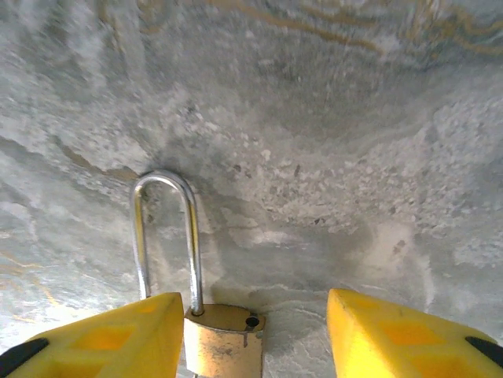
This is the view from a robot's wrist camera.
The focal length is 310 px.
The brass padlock at 224,342 is located 2.6 centimetres from the end effector's fingertips.
Using the gripper's own axes, the move from the fingertips to the silver shackle at 193,242 is 2.2 centimetres to the left, 0.8 centimetres up and 2.1 centimetres forward.
